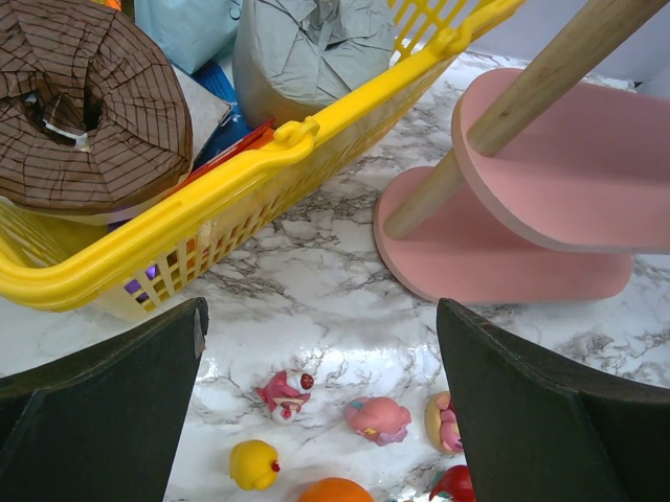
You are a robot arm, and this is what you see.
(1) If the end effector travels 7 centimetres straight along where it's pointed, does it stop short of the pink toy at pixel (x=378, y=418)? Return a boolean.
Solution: False
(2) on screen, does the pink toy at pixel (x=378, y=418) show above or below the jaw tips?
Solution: Below
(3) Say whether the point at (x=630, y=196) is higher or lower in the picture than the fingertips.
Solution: Higher
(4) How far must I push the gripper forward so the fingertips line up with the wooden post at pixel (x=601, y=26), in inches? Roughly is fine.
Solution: 6
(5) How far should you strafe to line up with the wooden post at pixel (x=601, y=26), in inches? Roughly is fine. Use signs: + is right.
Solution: +6
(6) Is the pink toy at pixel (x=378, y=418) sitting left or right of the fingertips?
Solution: right
